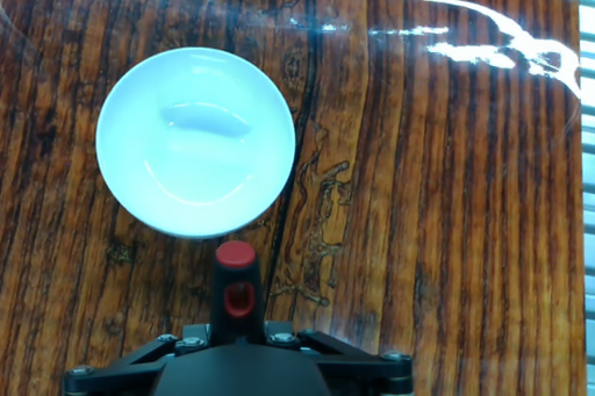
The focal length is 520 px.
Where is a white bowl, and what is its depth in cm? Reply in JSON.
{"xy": [195, 130], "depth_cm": 47.3}
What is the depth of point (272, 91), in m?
0.425
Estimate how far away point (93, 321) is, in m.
0.446
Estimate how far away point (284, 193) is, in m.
0.481
